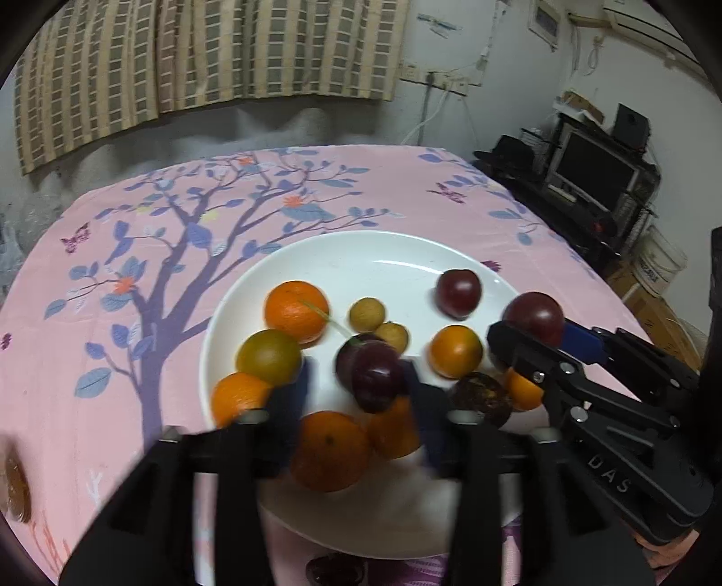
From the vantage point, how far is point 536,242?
13.61 inches

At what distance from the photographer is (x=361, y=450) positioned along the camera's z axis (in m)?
0.12

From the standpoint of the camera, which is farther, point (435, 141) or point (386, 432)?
point (435, 141)

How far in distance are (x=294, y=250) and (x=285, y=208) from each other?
0.411 ft

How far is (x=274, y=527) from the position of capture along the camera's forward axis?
0.11m

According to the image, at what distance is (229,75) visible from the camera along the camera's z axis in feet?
1.75

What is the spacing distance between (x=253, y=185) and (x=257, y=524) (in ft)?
1.35

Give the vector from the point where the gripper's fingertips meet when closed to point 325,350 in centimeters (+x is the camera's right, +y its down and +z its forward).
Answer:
(-2.3, 0.3, 6.4)

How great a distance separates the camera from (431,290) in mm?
247

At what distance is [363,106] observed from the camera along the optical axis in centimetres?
85.0

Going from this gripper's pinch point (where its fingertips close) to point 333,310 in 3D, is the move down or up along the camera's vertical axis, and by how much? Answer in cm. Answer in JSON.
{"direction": "up", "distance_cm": 2.4}

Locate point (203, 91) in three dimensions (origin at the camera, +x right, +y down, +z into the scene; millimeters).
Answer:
(-450, -600, 551)

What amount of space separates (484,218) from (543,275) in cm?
13.3

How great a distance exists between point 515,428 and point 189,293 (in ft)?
0.94

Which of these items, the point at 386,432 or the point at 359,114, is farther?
the point at 359,114

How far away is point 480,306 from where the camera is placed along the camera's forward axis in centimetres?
23.6

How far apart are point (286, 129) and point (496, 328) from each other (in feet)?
3.22

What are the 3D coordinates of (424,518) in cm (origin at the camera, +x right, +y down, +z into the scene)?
(3.7, 12.3, 11.4)

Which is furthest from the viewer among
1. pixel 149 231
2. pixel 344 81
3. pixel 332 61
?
pixel 344 81

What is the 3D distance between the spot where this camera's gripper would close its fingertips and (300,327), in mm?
56

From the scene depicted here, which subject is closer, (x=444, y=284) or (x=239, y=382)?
(x=239, y=382)

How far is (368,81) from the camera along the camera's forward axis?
695 millimetres

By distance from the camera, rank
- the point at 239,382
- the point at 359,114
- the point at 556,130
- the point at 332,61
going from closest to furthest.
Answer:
1. the point at 239,382
2. the point at 332,61
3. the point at 359,114
4. the point at 556,130

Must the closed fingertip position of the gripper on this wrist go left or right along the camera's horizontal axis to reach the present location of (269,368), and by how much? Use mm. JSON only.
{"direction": "left", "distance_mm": 47}

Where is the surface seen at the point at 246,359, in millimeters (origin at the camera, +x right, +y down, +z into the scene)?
(-62, 35, 143)

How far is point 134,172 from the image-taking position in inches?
26.72

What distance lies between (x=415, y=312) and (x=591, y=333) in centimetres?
14.3
